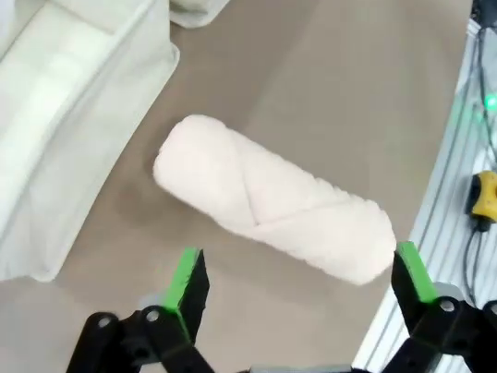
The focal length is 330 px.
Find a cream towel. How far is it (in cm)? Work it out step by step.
Location: (272, 201)
Endpoints: (257, 241), (296, 165)
Size in the image = √((296 − 257)² + (241 − 165)²) = 85 px
Real size ≈ 7.1 cm
Depth = focal length × real size / size in the image = 330 × 7.1 / 85 = 27.6 cm
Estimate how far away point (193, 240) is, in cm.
29.8
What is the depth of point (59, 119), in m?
0.165
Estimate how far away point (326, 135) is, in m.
0.346
